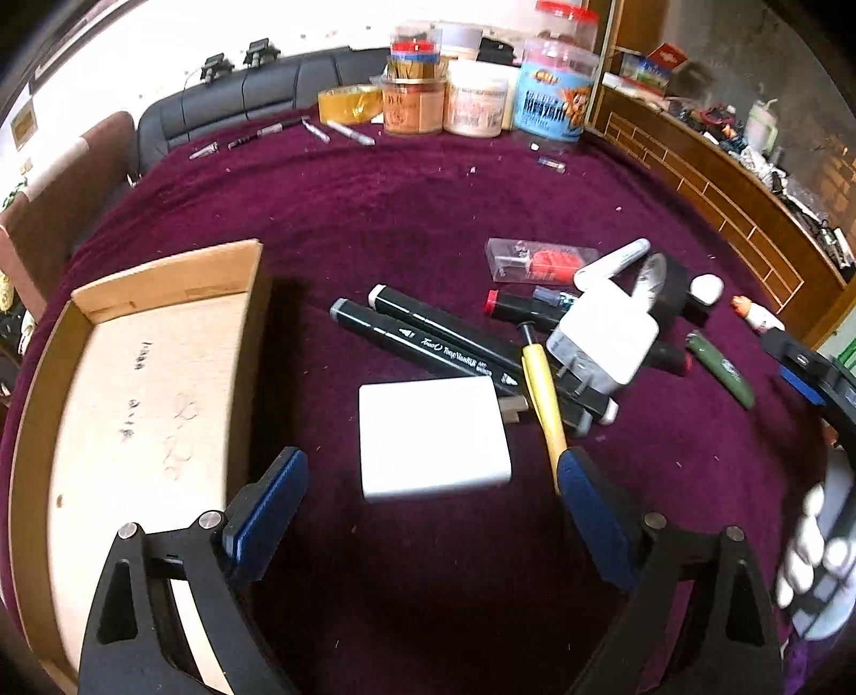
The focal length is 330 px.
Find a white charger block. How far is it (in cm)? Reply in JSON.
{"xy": [429, 438], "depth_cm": 12.0}
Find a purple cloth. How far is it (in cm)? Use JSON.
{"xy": [471, 592], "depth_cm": 10.9}
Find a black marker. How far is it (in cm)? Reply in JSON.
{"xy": [441, 358], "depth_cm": 15.3}
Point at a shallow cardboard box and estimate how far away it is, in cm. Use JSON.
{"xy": [165, 411], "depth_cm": 13.5}
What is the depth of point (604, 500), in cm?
7.4
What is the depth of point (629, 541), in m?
0.059
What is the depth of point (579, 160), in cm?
34.3
